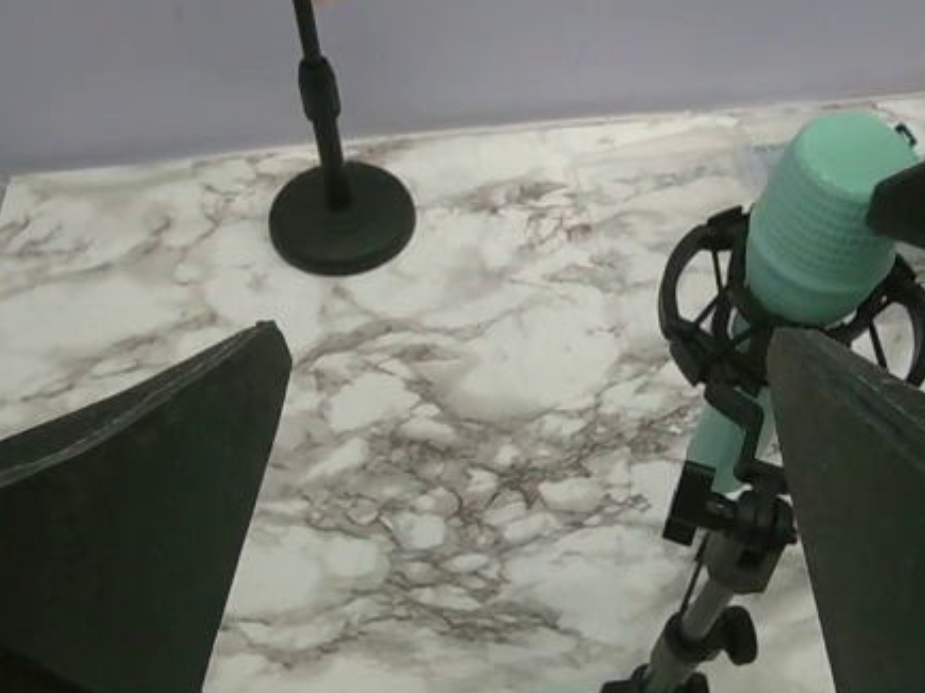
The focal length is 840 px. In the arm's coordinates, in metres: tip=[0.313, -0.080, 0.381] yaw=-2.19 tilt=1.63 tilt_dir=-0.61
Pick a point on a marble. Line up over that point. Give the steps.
Marble: pixel (457, 546)
Spot straight below the gripper: below the picture
Gap right in the picture: about -0.033 m
Gap up in the picture: about 0.118 m
Picture right, in the arm's axes = (cos(yaw), sin(yaw)) = (cos(-2.19), sin(-2.19)) = (-0.580, -0.814)
Picture up, in the arm's axes = (-sin(yaw), cos(yaw)) = (0.814, -0.580)
Move = gap right * picture right + gap up * picture up = -0.033 * (-0.580, -0.814) + 0.118 * (0.814, -0.580) = (0.115, -0.042) m
New position = tip + move = (0.313, -0.080) + (0.115, -0.042) = (0.428, -0.122) m
Length of the move = sqrt(0.115^2 + (-0.042)^2) = 0.122 m
Lined up before moving (within 0.02 m)? 0.122 >= 0.02, so no
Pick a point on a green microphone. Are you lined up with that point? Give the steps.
Green microphone: pixel (815, 259)
Spot straight below the gripper: below the picture
Gap right in the picture: about 0.082 m
Gap up in the picture: about 0.076 m
Picture right, in the arm's axes = (cos(yaw), sin(yaw)) = (cos(-2.19), sin(-2.19)) = (-0.580, -0.814)
Picture up, in the arm's axes = (-sin(yaw), cos(yaw)) = (0.814, -0.580)
Move = gap right * picture right + gap up * picture up = 0.082 * (-0.580, -0.814) + 0.076 * (0.814, -0.580) = (0.014, -0.111) m
New position = tip + move = (0.313, -0.080) + (0.014, -0.111) = (0.327, -0.191) m
Length of the move = sqrt(0.014^2 + (-0.111)^2) = 0.112 m
Lined up (within 0.02 m)? 0.112 >= 0.02, so no
